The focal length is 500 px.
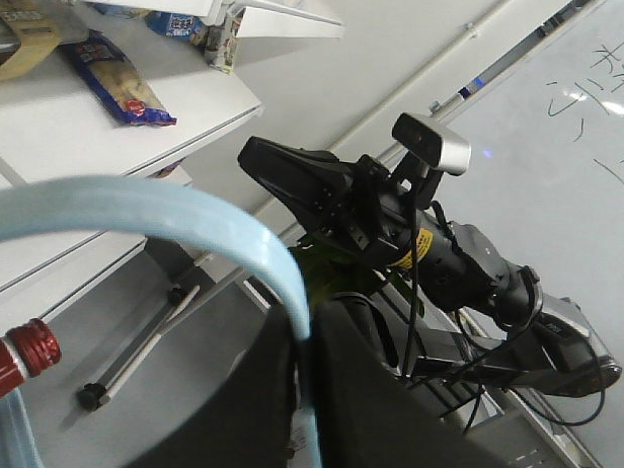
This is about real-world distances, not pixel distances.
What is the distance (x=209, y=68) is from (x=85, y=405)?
0.90 meters

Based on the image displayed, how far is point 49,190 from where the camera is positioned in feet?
0.28

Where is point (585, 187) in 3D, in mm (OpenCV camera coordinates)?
(607, -103, 1130)

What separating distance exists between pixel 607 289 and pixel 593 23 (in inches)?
23.62

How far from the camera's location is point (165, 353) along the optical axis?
1.57m

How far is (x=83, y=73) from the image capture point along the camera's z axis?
73.5 centimetres

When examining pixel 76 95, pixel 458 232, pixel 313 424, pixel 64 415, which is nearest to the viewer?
pixel 313 424

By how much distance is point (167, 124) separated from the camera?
0.82 m

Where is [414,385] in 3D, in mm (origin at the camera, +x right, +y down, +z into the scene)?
(111, 165, 556)

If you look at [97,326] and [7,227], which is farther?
[97,326]

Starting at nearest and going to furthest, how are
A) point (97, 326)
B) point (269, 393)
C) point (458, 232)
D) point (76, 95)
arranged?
point (269, 393), point (458, 232), point (76, 95), point (97, 326)

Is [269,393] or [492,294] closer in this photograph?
[269,393]

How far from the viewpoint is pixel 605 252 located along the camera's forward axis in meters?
1.17

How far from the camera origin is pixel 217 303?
6.297 feet

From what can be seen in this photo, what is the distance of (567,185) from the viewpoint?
113.6 cm

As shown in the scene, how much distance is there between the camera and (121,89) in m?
0.75

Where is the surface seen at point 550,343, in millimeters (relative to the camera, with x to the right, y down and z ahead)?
(225, 103, 484)

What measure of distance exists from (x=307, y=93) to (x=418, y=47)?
34.2cm

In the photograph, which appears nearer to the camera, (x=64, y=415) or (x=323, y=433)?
(x=323, y=433)

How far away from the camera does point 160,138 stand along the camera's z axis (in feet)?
2.65

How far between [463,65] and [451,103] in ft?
1.06

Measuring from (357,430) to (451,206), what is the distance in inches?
46.89

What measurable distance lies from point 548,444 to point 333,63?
3.894 feet
